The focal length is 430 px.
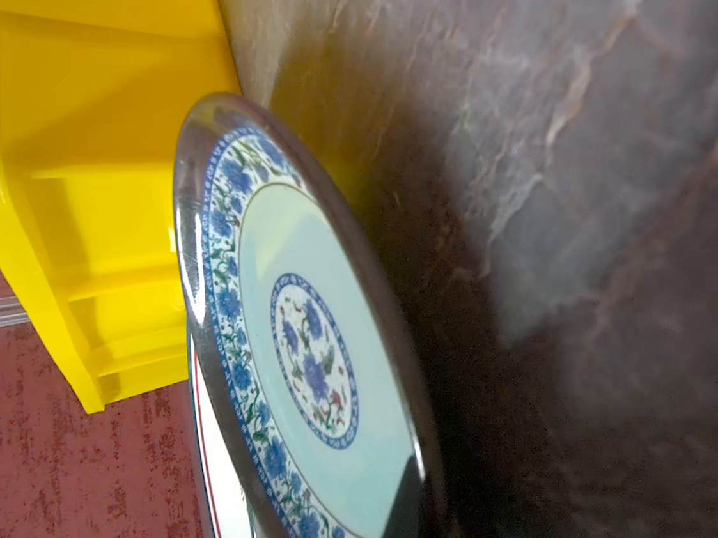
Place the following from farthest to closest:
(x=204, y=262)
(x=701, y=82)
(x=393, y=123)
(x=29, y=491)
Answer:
(x=29, y=491), (x=204, y=262), (x=393, y=123), (x=701, y=82)

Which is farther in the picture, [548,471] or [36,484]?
[36,484]

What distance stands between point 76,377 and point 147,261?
0.538 feet

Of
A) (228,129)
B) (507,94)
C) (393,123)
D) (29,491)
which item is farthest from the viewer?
(29,491)

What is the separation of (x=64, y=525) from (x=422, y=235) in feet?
2.986

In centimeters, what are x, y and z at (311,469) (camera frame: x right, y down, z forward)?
(-1.5, 6.7, 16.4)

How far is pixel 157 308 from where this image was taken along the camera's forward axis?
31.5cm

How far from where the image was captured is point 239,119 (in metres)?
0.115

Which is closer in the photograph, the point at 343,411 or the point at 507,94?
the point at 507,94

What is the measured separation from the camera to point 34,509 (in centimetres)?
78.7

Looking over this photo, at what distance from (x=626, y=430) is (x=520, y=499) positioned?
0.101ft

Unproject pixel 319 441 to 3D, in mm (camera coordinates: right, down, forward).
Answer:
(-11, 54, 154)

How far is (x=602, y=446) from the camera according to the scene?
63 millimetres

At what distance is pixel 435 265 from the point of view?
0.096 meters

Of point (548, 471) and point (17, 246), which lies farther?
point (17, 246)

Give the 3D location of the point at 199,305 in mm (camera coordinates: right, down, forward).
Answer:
(-65, 14, 198)

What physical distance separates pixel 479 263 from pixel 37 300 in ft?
0.782

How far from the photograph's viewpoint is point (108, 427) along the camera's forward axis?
0.858 metres

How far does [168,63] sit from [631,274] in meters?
0.217

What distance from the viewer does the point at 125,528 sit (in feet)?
2.648

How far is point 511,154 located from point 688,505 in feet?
0.178

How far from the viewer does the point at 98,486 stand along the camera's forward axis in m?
0.820

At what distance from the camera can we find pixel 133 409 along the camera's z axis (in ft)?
2.890
